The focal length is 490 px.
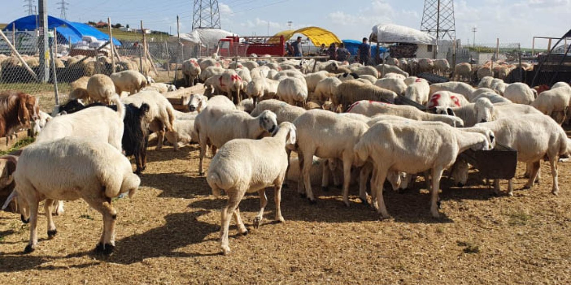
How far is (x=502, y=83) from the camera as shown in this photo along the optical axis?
54.9ft

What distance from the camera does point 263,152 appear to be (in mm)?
6285

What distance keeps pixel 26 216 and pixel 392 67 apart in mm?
20836

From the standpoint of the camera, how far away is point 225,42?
5122 cm

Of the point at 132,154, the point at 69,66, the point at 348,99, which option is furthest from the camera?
the point at 69,66

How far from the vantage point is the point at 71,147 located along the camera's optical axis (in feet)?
17.8

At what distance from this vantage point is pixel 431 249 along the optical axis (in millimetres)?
6059

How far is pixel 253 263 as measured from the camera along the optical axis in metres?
5.58

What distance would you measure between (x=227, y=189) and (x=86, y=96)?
12.3m

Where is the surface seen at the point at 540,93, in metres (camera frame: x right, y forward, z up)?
(7.42, 14.16, 1.42)

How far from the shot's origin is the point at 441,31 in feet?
229

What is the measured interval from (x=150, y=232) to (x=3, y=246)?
5.63ft

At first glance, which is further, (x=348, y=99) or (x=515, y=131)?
(x=348, y=99)

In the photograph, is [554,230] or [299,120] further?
[299,120]

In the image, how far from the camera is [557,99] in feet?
45.2

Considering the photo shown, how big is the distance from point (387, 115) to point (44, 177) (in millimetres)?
5801

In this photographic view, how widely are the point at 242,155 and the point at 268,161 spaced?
465 millimetres

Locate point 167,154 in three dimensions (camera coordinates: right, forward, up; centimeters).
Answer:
(-275, 1133, -29)

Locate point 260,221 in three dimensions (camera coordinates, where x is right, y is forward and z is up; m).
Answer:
(-0.34, 6.62, -1.07)

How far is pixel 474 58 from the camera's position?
157 ft

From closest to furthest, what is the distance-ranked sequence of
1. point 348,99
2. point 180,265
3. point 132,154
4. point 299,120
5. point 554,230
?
1. point 180,265
2. point 554,230
3. point 299,120
4. point 132,154
5. point 348,99

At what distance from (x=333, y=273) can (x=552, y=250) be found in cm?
289

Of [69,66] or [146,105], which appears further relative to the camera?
[69,66]
